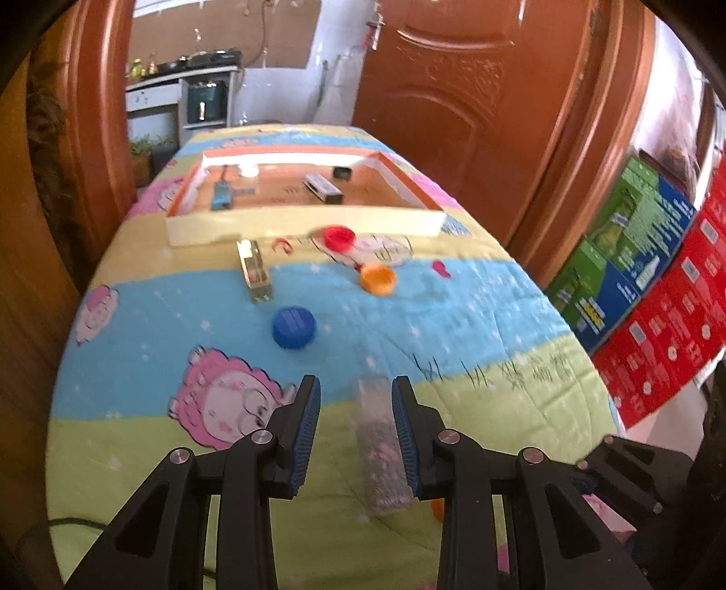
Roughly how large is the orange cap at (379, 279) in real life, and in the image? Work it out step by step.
Real size ≈ 3.2 cm
Opposite edges: (359, 279), (396, 279)
Size in pixels = 396 - 359 = 37 px
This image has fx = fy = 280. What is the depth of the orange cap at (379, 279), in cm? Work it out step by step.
Depth = focal length * real size / size in pixels = 280 * 3.2 / 37 = 24.2 cm
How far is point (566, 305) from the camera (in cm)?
59.8
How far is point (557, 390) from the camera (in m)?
0.199
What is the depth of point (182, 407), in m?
0.137
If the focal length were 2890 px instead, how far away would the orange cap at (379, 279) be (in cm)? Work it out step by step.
Depth = focal length * real size / size in pixels = 2890 * 3.2 / 37 = 249.9 cm
